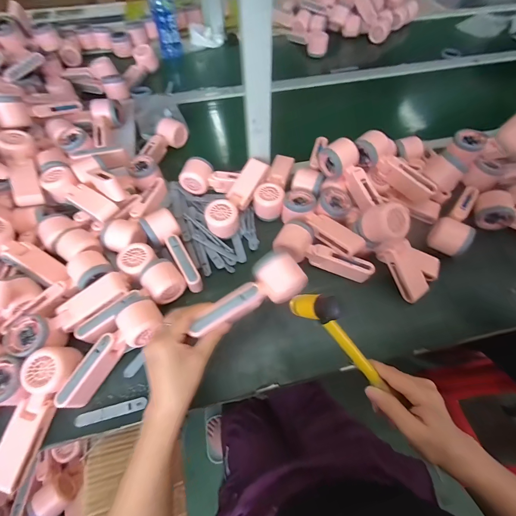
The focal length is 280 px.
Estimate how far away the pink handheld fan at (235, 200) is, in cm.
53.5
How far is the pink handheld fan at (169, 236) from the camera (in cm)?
49.0
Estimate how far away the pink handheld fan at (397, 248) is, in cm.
46.3
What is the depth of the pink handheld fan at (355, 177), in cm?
52.2
